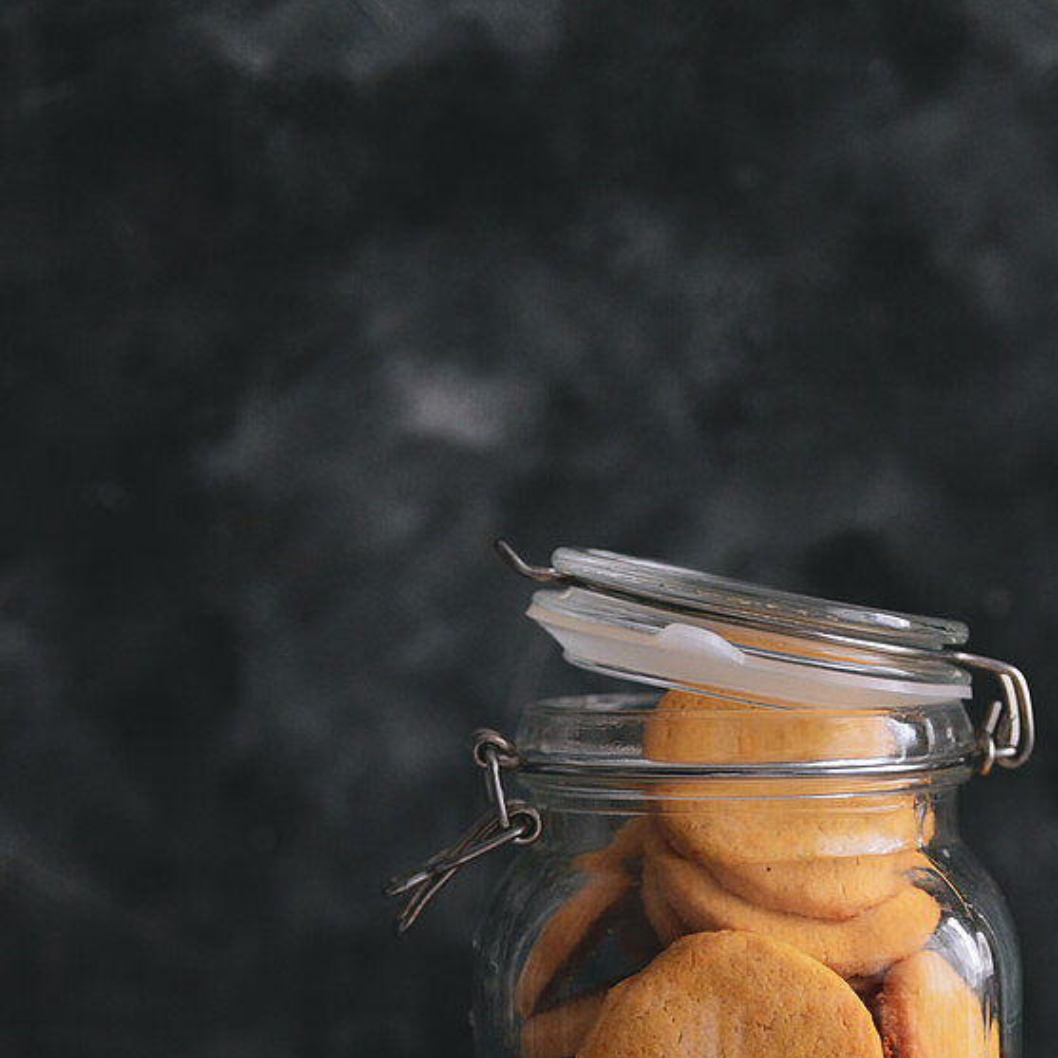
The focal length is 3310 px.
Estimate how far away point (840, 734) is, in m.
0.667
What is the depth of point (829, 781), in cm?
66.8
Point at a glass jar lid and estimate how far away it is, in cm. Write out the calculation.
Location: (743, 633)
Edge pixels: (500, 549), (969, 675)
Size in pixels = sqrt((969 - 500)**2 + (675 - 549)**2) = 486 px
Physical size ~ 9.8 cm
Distance from the camera = focal length * physical size / size in pixels = 3310 * 9.8 / 486 = 66.7 cm
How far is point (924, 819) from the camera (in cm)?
69.6
